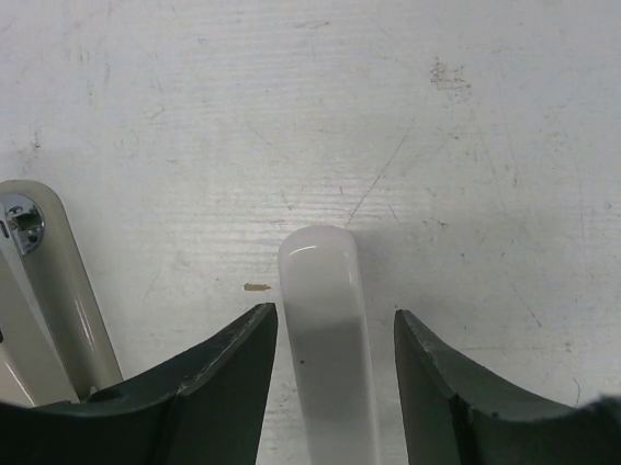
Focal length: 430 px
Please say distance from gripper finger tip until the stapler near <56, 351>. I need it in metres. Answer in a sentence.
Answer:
The stapler near <56, 351> is located 0.127 metres from the end effector's fingertips.
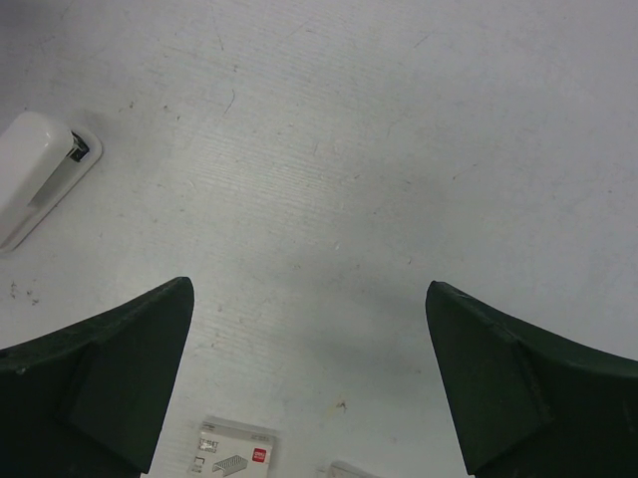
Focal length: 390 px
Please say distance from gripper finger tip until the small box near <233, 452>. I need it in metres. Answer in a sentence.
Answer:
The small box near <233, 452> is located 0.179 metres from the end effector's fingertips.
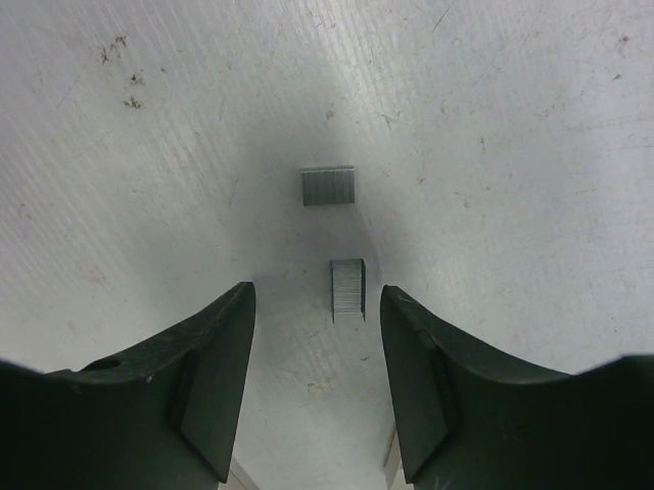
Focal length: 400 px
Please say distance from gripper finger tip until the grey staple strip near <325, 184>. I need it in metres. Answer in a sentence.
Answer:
The grey staple strip near <325, 184> is located 0.040 metres from the end effector's fingertips.
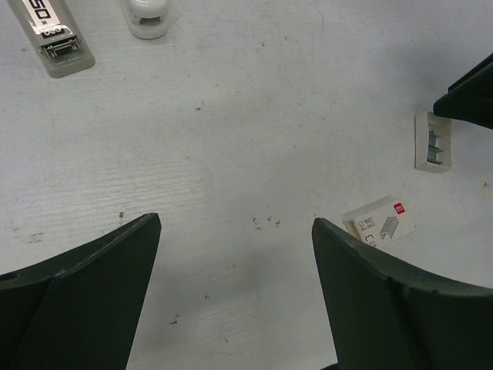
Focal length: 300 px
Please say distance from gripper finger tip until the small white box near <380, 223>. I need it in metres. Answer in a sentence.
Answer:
The small white box near <380, 223> is located 0.147 metres from the end effector's fingertips.
